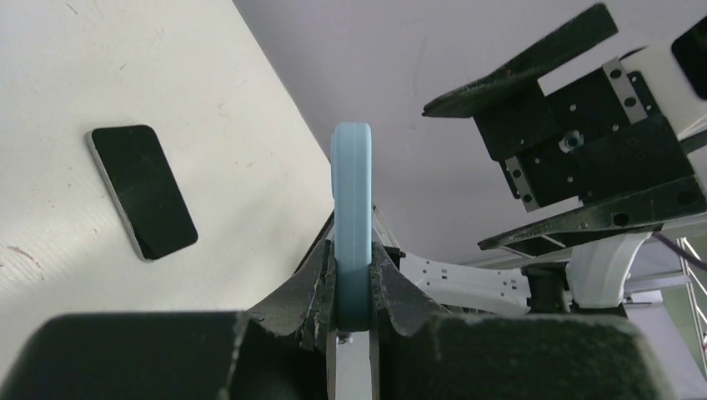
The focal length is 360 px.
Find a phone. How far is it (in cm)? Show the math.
Location: (126, 149)
Edges: (117, 127), (170, 253)
Size in the image = √((170 - 117)² + (253 - 127)²) = 137 px
Actual size ≈ 14.4 cm
Depth = focal length × actual size / size in the image = 360 × 14.4 / 137 = 37.8 cm
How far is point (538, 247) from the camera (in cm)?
26.1
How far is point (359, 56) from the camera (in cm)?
66.1
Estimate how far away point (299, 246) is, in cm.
58.4
